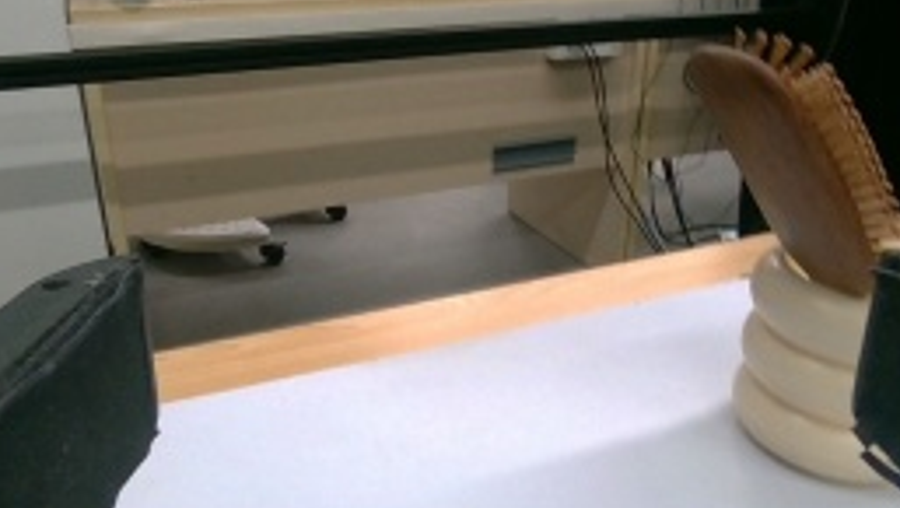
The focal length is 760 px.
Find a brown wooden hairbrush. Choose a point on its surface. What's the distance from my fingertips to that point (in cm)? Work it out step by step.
Where the fingertips would meet: at (486, 288), depth ≈ 11.4 cm
Brown wooden hairbrush: at (789, 120), depth ≈ 29.8 cm
Forward = object depth − fingertip depth = 29.8 − 11.4 = 18.4 cm
Right of the fingertips ≈ 13.5 cm
Down from the fingertips ≈ -5.4 cm
Total distance = √(forward² + right² + down²) = √(18.4² + 13.5² + (-5.4)²) = 23.5 cm
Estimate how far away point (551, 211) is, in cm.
214.8
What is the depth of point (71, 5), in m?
1.30
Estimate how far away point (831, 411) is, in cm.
35.9
